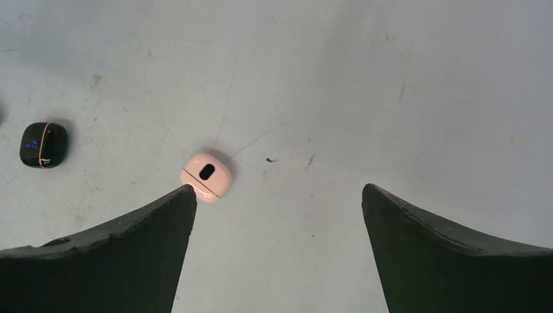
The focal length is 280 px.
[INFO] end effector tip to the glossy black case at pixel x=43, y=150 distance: 30.8 centimeters
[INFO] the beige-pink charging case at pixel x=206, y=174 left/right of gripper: left
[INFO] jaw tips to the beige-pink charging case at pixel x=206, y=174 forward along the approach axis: 9.7 centimeters
